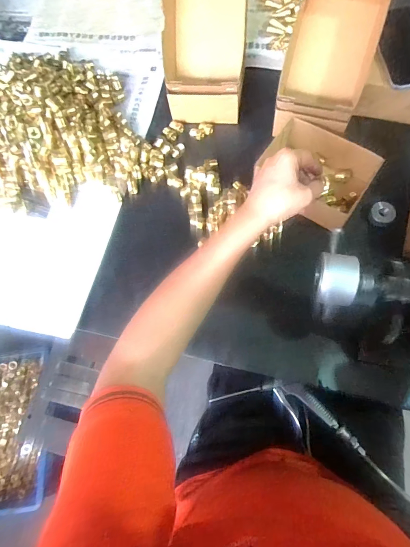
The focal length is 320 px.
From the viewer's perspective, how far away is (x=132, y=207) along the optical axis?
526 millimetres

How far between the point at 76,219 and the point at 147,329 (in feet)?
1.061

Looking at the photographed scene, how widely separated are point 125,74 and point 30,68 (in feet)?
0.572

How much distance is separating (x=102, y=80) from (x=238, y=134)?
0.283m

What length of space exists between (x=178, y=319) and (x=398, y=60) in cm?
56.6

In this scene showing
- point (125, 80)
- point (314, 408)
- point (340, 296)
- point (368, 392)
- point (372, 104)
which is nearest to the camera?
point (340, 296)

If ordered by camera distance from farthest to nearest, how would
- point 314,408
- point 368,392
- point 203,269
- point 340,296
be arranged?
point 314,408 > point 368,392 > point 203,269 > point 340,296

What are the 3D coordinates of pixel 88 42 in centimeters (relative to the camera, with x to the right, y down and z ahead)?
(-23.9, -47.1, 68.9)

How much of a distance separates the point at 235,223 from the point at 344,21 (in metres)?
0.394

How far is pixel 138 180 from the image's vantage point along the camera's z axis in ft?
1.778

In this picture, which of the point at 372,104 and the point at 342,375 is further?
the point at 372,104

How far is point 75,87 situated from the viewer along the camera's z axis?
1.963 ft

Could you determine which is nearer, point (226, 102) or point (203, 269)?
point (203, 269)

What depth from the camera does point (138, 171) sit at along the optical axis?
54.3 centimetres

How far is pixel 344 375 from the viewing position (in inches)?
16.41

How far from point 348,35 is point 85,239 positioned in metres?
0.522

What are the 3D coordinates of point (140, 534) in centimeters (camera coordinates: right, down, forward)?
(-3.8, 15.3, 17.9)

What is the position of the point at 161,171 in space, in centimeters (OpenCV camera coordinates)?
(-7.3, -16.9, 54.5)

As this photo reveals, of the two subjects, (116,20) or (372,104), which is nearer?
(372,104)

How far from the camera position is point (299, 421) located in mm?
515

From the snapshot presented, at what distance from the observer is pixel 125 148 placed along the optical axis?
0.570m

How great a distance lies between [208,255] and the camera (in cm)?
33.3

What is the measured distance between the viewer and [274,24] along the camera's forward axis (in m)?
0.644
